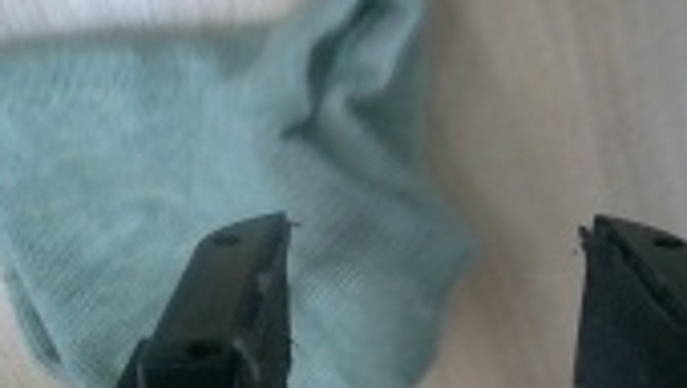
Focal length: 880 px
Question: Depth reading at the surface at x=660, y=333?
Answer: Approximately 8.3 cm

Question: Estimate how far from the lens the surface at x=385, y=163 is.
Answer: Approximately 12.3 cm

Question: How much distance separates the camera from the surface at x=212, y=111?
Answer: Approximately 13.7 cm

